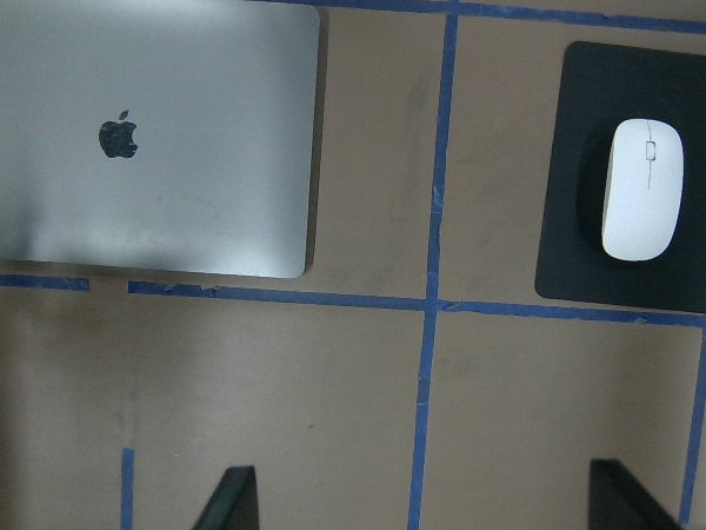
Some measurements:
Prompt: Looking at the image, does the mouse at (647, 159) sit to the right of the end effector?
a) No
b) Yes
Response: b

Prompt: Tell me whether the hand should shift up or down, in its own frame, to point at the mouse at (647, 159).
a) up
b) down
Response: a

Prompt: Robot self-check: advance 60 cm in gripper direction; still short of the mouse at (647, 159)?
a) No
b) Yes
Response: a

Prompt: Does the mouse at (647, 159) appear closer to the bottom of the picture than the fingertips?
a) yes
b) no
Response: b

